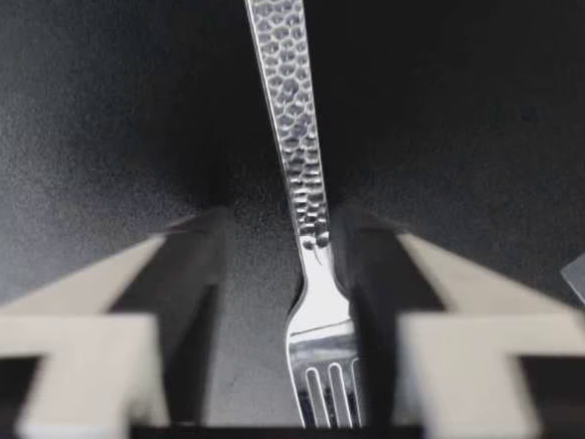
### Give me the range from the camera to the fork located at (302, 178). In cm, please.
Its depth is about 16.0 cm.

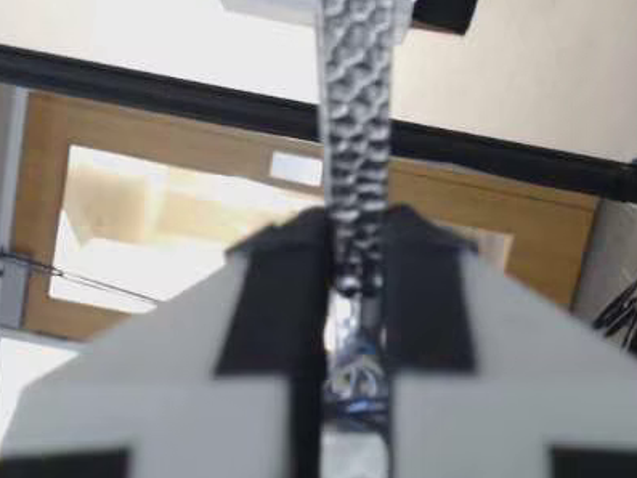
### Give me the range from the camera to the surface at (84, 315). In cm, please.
Its depth is about 418.4 cm.

